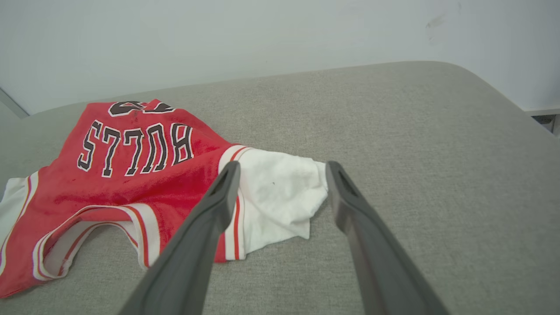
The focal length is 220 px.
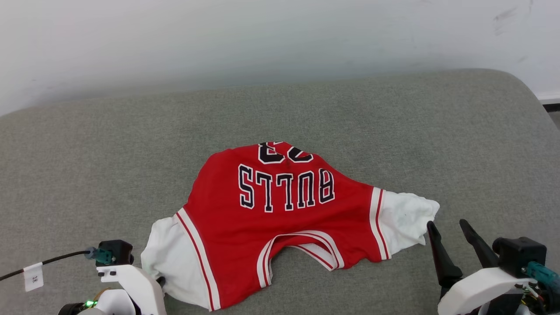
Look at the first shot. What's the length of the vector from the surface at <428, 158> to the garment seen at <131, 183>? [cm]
32.5 cm
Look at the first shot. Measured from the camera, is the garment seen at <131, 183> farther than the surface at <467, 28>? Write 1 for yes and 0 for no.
0
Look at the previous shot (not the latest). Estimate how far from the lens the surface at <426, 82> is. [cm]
35.1 cm
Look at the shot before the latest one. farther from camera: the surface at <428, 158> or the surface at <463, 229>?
the surface at <428, 158>
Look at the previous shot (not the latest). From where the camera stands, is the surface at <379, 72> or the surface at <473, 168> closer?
the surface at <473, 168>
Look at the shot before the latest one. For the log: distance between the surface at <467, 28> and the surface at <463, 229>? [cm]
61.3 cm
